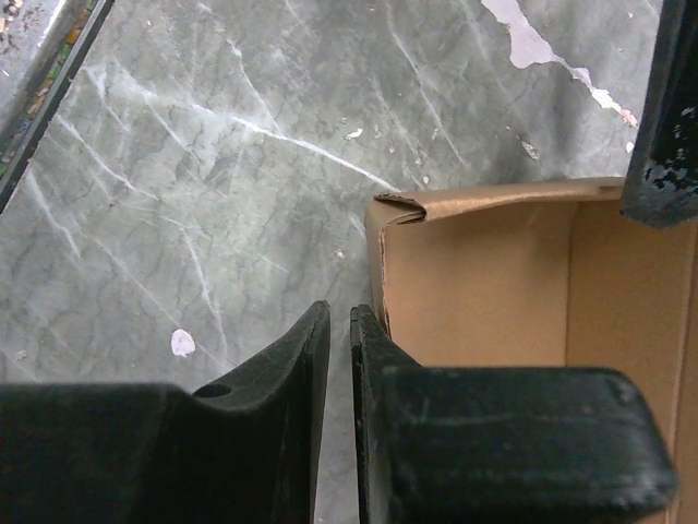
(1) I'm trying to tell which is farther from the camera, the surface at <677, 56> or the surface at <112, 357>.
Solution: the surface at <112, 357>
(2) From this vantage point, how far off is the surface at <345, 111>?
Solution: 6.2 inches
(3) I want to know how far the surface at <388, 71> is from the camera.
Solution: 6.2 inches
(4) quick q: the surface at <91, 26> under 3.2 inches from the cam?
Solution: no
